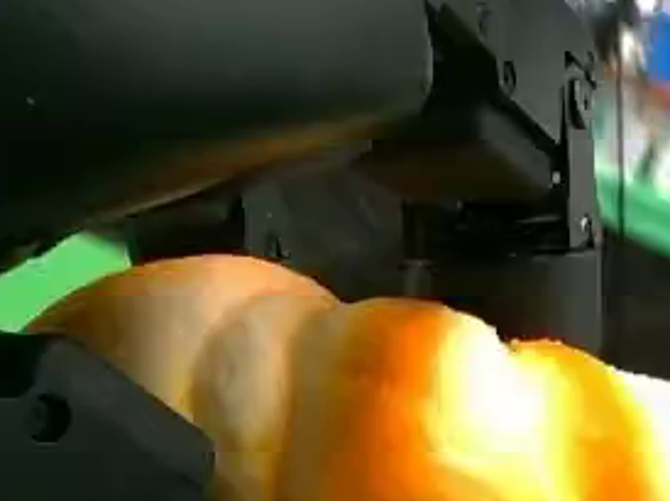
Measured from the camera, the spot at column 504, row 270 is 6 inches away.
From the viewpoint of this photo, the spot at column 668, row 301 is 39 inches away.
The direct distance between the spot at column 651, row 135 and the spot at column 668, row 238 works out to 4 inches.
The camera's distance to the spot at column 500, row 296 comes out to 6 inches.
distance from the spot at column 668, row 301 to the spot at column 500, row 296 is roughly 35 inches
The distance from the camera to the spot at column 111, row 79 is 3 inches.
